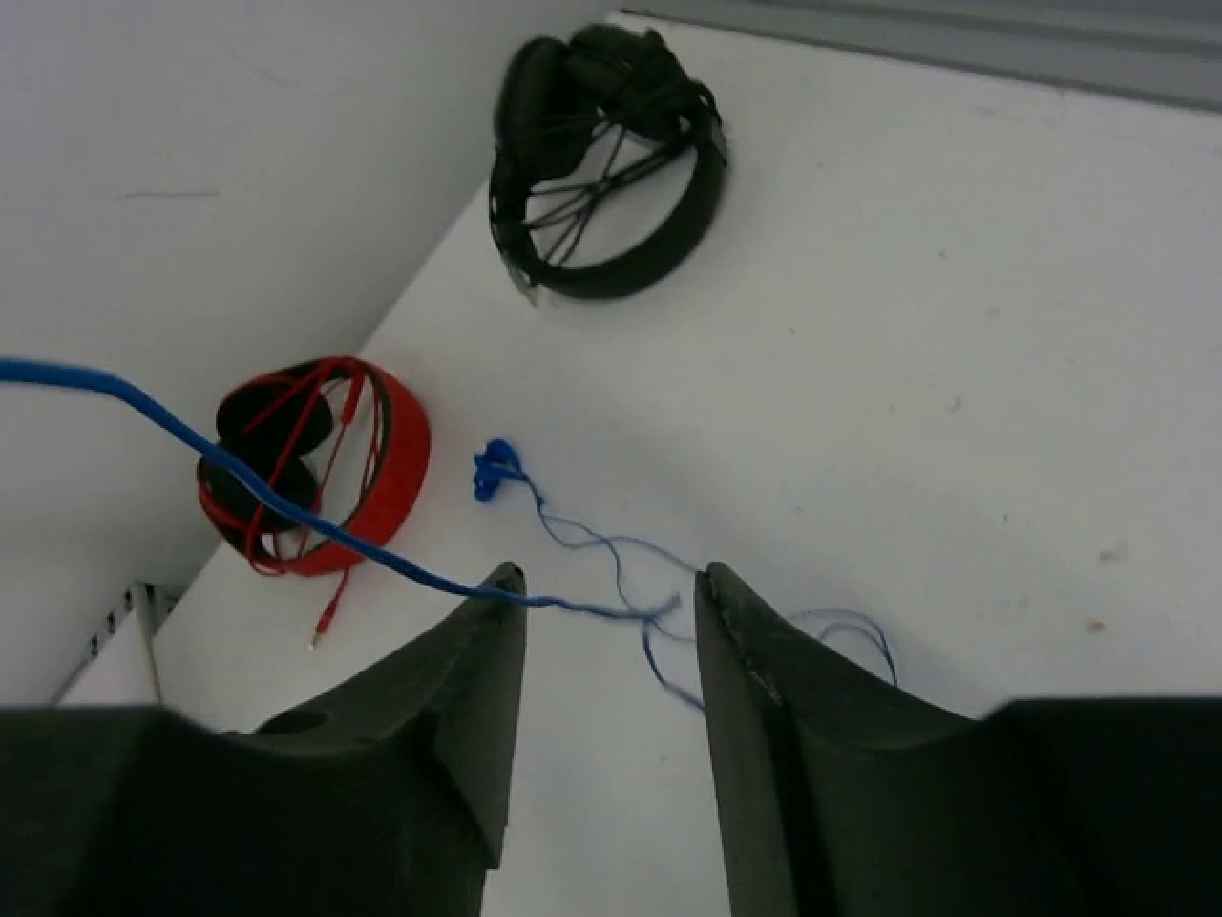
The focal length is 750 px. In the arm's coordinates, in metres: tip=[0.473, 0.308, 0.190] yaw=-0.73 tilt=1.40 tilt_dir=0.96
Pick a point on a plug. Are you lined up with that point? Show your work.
Plug: at (497, 469)
Spot straight below the gripper: (900, 732)
Error right in the image: about -0.219 m
Error up in the image: about 0.183 m
Image right, in the arm's axes = (cos(yaw), sin(yaw)) = (cos(-0.73), sin(-0.73)) = (0.745, -0.667)
Image up, in the arm's axes = (-sin(yaw), cos(yaw)) = (0.667, 0.745)
Move = error right * image right + error up * image up = -0.219 * (0.745, -0.667) + 0.183 * (0.667, 0.745) = (-0.041, 0.282) m
Target = tip + move = (0.473, 0.308) + (-0.041, 0.282) = (0.432, 0.590) m
Distance to move = sqrt((-0.041)^2 + 0.282^2) = 0.285 m
Lined up (within 0.02 m)? 0.285 >= 0.02, so no
